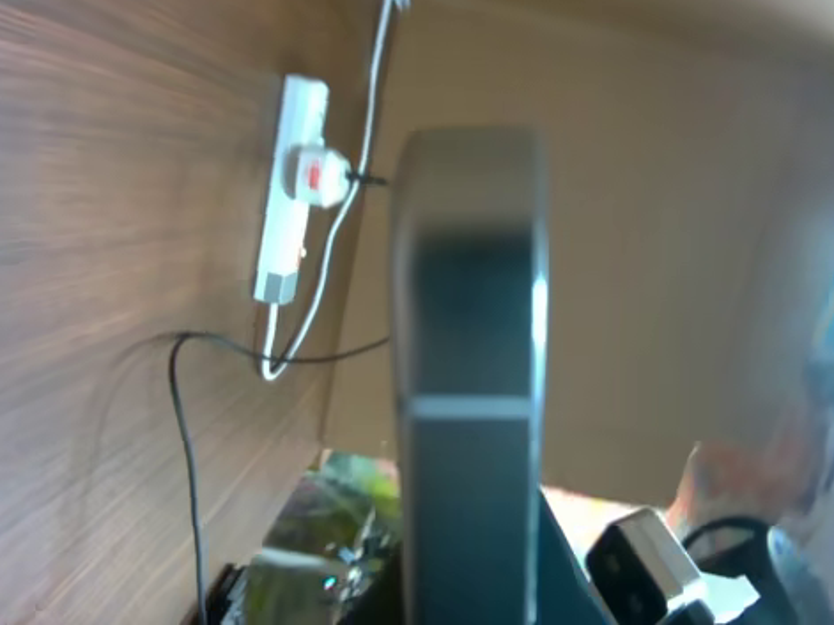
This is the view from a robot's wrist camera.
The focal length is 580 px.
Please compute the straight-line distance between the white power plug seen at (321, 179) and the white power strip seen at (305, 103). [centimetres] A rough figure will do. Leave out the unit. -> 7
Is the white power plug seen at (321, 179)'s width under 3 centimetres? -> no
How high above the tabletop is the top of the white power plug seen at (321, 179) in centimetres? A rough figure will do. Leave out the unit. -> 6
